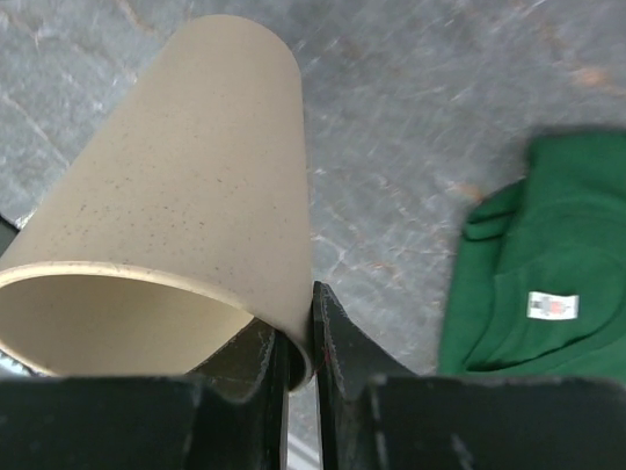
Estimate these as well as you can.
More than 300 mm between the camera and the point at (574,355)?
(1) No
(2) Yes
(2)
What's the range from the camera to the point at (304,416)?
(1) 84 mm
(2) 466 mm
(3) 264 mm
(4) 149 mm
(2)
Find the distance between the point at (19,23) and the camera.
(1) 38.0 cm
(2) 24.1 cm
(2)
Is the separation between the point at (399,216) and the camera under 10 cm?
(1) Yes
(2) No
(2)
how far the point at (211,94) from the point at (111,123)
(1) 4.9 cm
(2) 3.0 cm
(2)
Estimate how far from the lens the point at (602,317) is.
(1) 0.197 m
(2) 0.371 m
(2)
